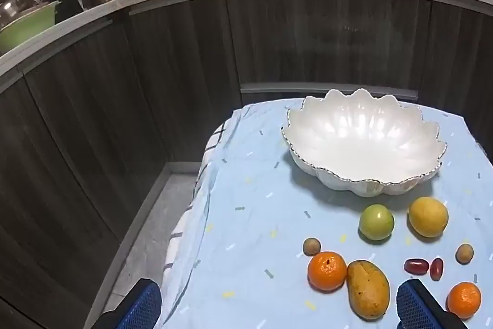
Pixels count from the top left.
From the viewpoint of this photo, the light blue cloth @ column 244, row 323 is 12.3 inches away.
A grasp on the tangerine @ column 327, row 269 requires a jaw opening of about 1.8 inches.
The image puts the green apple @ column 376, row 220 at a depth of 14.2 inches.
